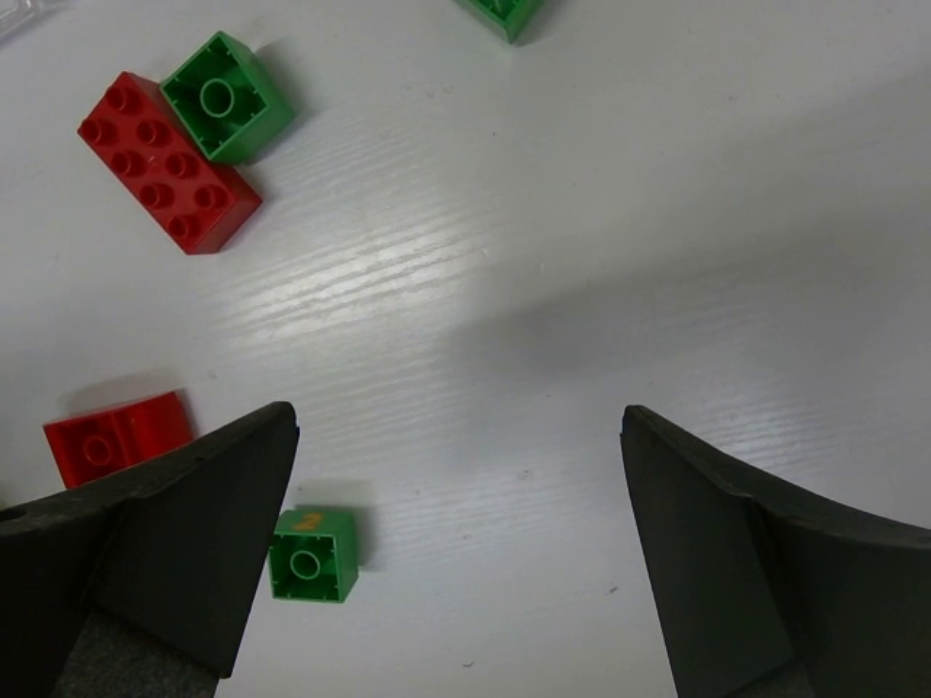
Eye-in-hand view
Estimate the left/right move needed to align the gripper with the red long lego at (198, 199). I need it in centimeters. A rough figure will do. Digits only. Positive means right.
-10
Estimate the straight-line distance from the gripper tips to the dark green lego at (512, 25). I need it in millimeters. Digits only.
130
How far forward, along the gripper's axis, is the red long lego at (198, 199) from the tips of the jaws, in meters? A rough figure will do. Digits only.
0.10
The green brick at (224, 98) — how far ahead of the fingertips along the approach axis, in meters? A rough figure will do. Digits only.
0.12
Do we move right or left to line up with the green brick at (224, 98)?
left
